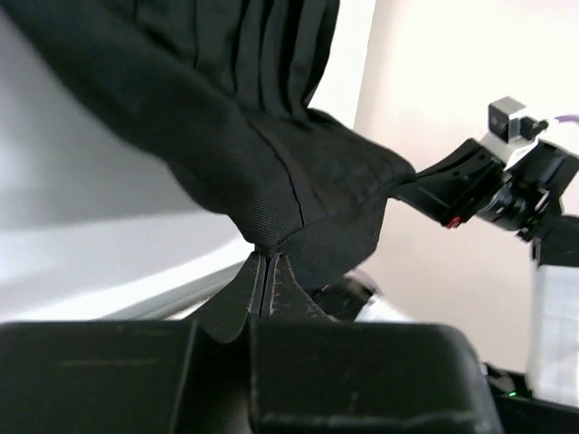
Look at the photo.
- depth at point (80, 389): 3.0cm
- point (225, 269) vs point (47, 46) nearer camera: Point (47, 46)
- depth at point (536, 38): 68.1cm
- deeper object, point (61, 150) vs point (427, 15): Point (427, 15)
- distance from point (536, 38) to point (225, 269): 73.7cm
